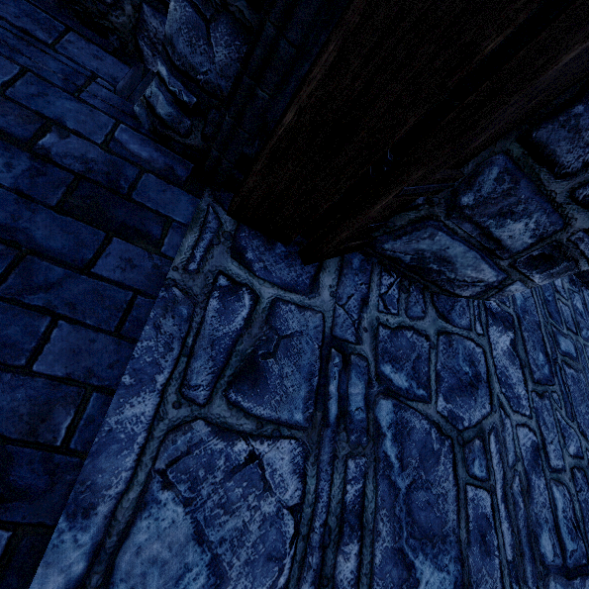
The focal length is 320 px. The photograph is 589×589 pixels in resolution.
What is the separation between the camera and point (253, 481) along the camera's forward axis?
1189mm

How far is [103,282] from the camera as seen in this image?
1172 mm

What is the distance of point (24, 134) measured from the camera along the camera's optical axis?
1.22 m

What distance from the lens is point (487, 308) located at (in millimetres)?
2598

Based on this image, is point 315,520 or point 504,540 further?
point 504,540

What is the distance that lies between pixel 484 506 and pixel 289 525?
1255 mm

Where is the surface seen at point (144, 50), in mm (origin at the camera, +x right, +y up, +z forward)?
(-752, 1215, 1580)

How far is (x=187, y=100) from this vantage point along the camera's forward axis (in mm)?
1326

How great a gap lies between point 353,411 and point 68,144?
1.71 meters

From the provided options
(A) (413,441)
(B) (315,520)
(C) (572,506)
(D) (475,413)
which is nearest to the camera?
(B) (315,520)

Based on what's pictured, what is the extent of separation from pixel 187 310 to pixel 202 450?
1.75 feet

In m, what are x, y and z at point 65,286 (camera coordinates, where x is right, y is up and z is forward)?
(-0.80, 0.03, 1.10)

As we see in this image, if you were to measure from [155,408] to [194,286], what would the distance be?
0.50 meters

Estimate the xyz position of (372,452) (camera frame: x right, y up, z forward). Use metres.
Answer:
(0.37, -0.76, 1.51)

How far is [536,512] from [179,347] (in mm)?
2386

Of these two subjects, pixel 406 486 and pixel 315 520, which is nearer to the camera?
pixel 315 520

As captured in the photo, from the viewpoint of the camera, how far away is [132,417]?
1063mm

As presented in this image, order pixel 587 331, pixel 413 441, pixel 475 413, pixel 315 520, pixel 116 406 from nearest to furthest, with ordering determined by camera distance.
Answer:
pixel 116 406 < pixel 315 520 < pixel 413 441 < pixel 475 413 < pixel 587 331

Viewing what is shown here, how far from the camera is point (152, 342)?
1.18 meters

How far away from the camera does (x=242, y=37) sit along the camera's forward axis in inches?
43.0

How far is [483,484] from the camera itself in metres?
1.83

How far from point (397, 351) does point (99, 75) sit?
2.07 m

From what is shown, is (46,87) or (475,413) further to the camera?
(475,413)
